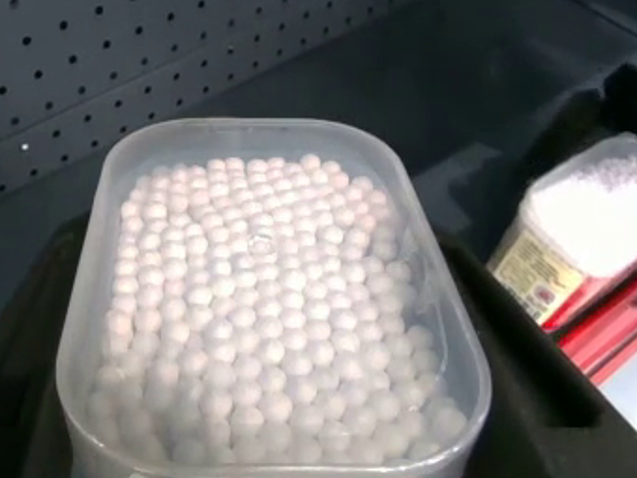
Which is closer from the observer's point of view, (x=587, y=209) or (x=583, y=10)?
(x=587, y=209)

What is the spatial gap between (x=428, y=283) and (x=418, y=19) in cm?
49.2

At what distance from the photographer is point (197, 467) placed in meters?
0.08

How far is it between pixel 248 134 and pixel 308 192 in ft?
0.07

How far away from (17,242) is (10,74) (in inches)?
4.23

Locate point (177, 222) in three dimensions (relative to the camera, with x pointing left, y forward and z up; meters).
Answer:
(0.028, 0.120, 0.003)

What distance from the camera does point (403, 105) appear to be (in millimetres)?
494

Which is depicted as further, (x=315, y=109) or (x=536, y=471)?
(x=315, y=109)

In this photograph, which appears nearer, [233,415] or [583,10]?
[233,415]

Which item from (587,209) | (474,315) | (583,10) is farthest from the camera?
(583,10)

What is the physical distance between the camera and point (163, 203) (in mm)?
124

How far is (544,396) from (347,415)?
3.0 cm

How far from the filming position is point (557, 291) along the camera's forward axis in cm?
35.7

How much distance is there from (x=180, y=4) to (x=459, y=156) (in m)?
0.22

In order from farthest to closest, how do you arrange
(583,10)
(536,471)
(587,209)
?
(583,10)
(587,209)
(536,471)

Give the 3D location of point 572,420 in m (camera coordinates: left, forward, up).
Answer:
(-0.035, 0.095, -0.026)

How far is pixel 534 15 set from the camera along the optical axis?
584 millimetres

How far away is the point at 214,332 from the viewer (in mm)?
99

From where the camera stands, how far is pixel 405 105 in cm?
49.4

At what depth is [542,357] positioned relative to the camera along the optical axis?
102mm

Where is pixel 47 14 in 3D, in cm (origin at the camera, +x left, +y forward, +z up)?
(15.7, 34.3, 13.2)

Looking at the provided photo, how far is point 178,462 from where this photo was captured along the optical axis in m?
0.08
